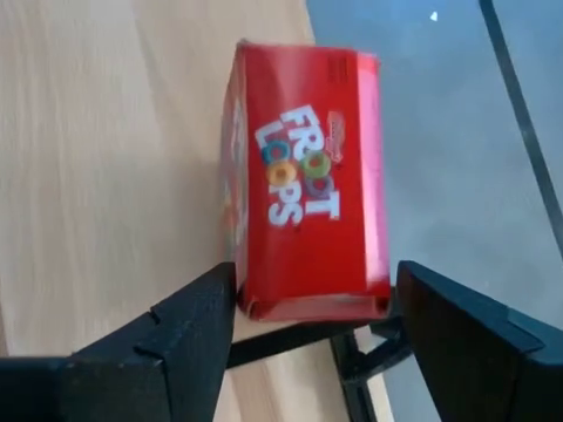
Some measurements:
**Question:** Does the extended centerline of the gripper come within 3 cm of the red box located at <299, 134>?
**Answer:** no

